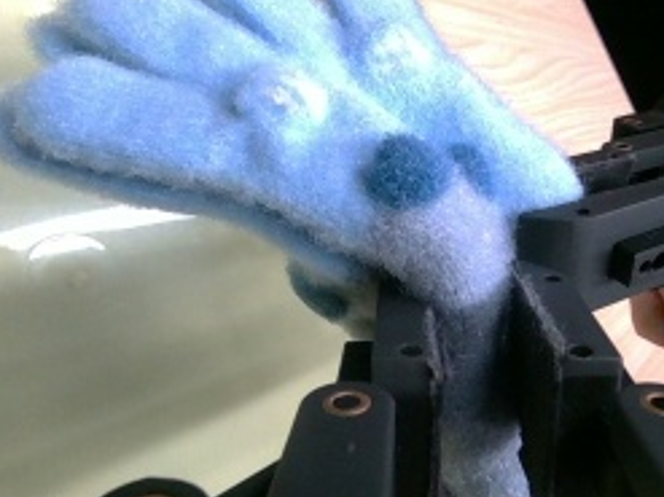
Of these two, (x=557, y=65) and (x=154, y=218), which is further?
(x=557, y=65)

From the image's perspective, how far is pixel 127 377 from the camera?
181 millimetres

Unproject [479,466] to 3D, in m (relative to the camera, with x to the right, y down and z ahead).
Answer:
(0.024, 0.035, 0.090)

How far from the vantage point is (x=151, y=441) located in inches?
7.02

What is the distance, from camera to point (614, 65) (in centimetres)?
66.3

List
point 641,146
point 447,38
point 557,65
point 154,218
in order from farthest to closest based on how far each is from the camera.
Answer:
point 557,65, point 447,38, point 154,218, point 641,146

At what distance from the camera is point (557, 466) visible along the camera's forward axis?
0.237ft

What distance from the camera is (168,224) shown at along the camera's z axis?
0.21 metres

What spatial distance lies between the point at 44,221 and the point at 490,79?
314mm

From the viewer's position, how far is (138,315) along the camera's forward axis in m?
0.19

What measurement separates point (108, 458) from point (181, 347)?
0.127 feet

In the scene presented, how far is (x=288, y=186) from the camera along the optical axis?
0.305 ft

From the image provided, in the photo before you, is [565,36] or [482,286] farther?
[565,36]

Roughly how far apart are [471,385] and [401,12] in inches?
2.81

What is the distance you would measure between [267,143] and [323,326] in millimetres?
145

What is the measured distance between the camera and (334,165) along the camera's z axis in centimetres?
9.5

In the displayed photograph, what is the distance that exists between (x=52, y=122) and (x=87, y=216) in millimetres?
109

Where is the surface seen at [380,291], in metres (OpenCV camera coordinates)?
(0.008, 0.007, 0.097)

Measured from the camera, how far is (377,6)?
0.11m

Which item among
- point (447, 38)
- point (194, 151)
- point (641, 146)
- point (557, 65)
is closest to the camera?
point (194, 151)

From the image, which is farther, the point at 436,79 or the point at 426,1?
the point at 426,1

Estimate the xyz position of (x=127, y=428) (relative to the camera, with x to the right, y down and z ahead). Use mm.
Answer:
(-58, 52, 176)
